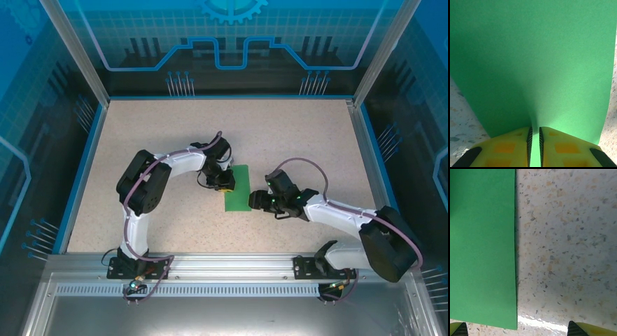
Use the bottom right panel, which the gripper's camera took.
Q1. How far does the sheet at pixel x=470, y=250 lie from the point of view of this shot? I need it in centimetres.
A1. 14.5 centimetres.

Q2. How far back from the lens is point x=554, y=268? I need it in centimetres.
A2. 11.9 centimetres.

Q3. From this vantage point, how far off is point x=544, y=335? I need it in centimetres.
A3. 12.3 centimetres.

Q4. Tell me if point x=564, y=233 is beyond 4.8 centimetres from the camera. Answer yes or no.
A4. Yes.

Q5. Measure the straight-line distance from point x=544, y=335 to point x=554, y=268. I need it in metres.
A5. 0.045 metres.

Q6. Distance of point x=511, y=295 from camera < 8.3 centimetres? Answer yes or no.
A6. No.

